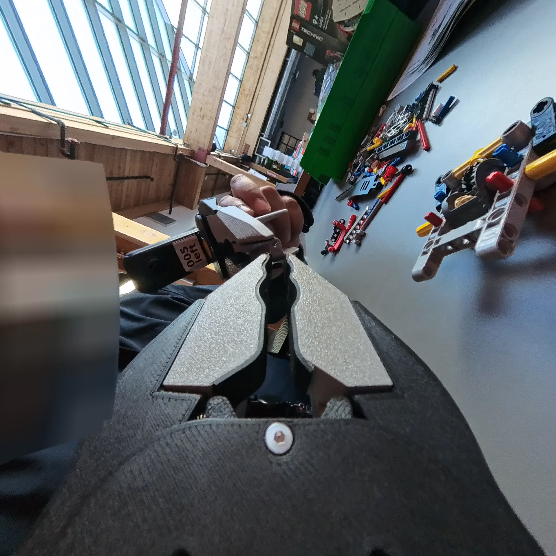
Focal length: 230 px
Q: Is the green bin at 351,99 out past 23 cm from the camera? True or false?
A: True.
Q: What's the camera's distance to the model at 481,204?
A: 11 cm.
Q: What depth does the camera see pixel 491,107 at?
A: 15 cm.
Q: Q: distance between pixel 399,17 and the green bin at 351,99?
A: 12 cm.
